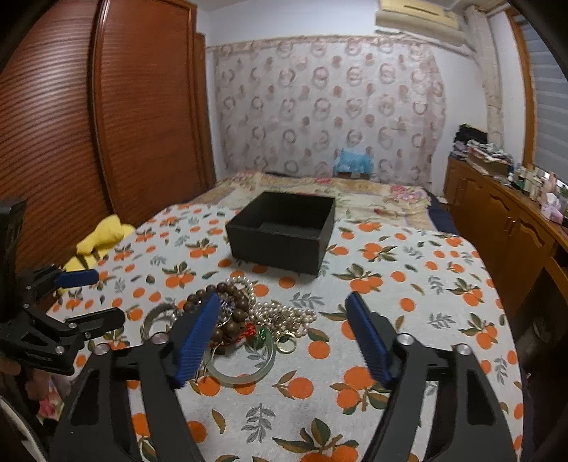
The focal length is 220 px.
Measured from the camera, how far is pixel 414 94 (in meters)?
1.410

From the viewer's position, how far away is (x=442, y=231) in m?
0.868

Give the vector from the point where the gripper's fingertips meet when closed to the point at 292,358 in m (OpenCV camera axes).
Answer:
(0.008, 0.075, 0.055)

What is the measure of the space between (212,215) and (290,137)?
186.2 centimetres

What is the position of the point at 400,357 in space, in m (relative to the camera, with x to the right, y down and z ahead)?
(0.042, 0.042, 0.062)

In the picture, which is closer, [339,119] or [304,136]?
[339,119]

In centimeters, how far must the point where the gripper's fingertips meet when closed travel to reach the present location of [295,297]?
12.6

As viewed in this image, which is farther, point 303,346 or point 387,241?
point 387,241

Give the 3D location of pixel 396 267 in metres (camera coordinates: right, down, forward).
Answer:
(0.159, 0.039, 0.276)

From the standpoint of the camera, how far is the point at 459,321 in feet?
0.605

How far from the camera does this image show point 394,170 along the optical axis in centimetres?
185.8

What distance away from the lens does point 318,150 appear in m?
2.020

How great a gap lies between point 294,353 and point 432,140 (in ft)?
7.342

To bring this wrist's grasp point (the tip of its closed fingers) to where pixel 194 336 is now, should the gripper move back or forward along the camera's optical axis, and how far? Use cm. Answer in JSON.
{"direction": "back", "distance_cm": 5.3}

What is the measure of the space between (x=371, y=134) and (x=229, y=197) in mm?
1490

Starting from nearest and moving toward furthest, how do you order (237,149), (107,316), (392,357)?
(392,357) < (107,316) < (237,149)

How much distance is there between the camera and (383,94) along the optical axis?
60.68 inches

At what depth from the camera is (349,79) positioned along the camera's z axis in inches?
61.59

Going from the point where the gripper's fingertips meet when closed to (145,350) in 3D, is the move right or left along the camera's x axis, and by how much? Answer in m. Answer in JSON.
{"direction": "left", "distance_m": 0.052}

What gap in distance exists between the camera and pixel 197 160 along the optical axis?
1312mm

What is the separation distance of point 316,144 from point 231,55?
4.493 ft

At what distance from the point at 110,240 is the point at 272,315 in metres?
0.653

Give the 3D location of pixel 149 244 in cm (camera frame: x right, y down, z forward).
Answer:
(-25.7, 0.9, 36.6)

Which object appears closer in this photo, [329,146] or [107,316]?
[107,316]

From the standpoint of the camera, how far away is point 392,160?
5.985 ft

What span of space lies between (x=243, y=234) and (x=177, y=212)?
284 mm

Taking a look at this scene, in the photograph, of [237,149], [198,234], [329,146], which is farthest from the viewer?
[237,149]
